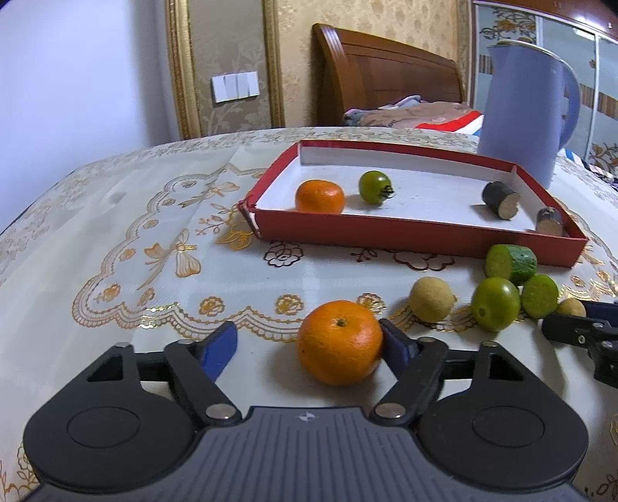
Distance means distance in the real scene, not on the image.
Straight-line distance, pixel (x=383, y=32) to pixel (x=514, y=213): 62.3 in.
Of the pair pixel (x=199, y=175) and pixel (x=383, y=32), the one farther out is pixel (x=383, y=32).
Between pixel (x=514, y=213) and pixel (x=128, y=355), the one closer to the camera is pixel (x=128, y=355).
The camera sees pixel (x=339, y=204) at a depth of 9.8 in.
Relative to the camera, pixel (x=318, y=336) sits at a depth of 4.8 in.
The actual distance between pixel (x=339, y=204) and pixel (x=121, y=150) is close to 32.3 in.
